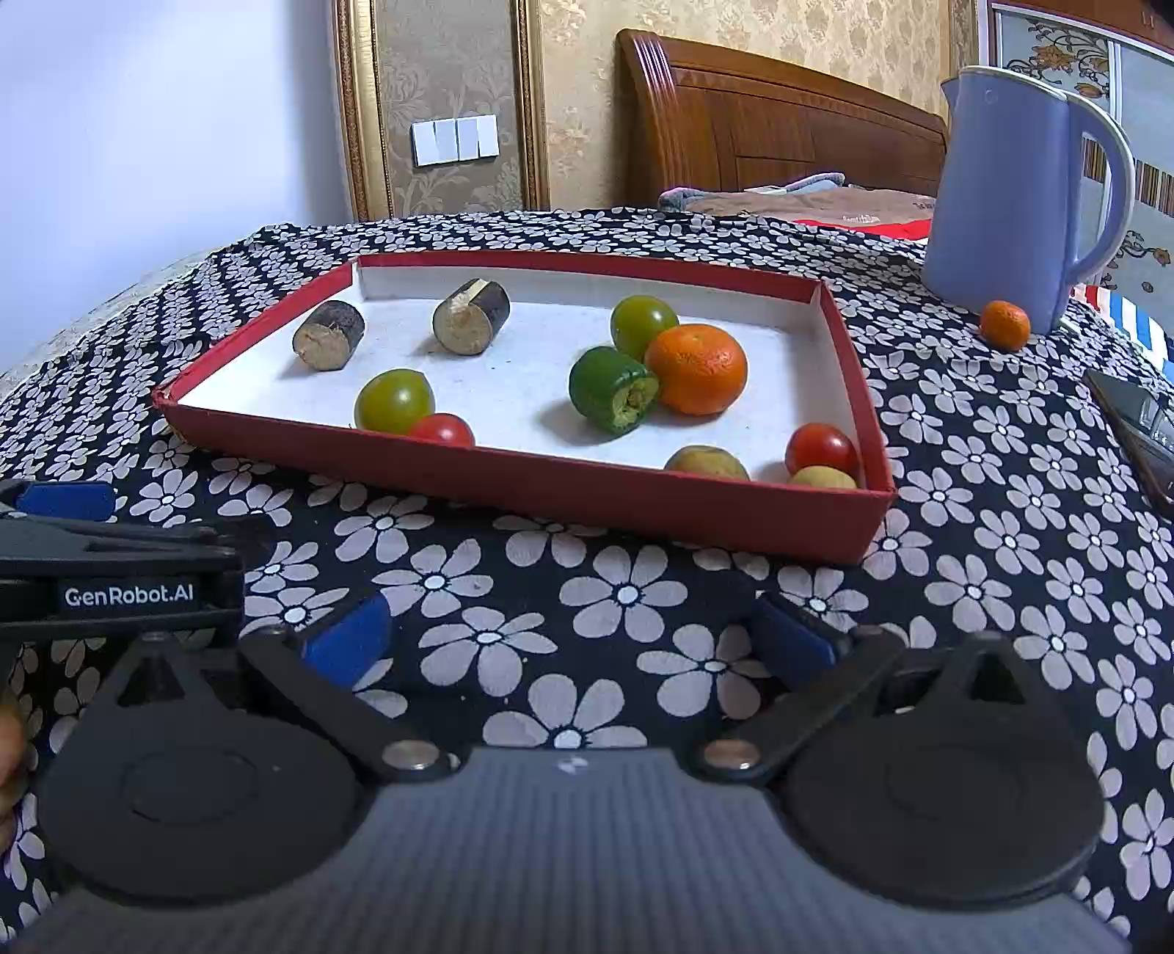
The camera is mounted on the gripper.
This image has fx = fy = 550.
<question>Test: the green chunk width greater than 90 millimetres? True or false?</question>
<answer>false</answer>
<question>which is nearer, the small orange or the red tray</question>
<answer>the red tray</answer>
